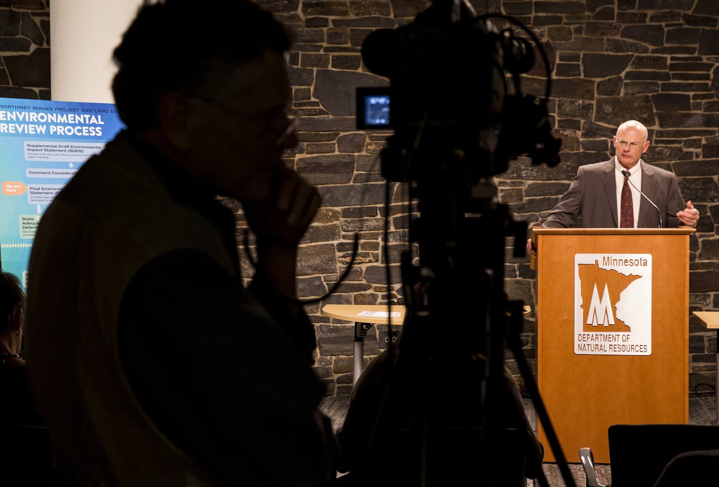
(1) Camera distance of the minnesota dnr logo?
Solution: ~4.61 m
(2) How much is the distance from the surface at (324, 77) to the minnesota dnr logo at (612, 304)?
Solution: ~2.76 m
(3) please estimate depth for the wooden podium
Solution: ~4.62 m
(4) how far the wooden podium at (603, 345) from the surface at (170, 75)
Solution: ~2.94 m
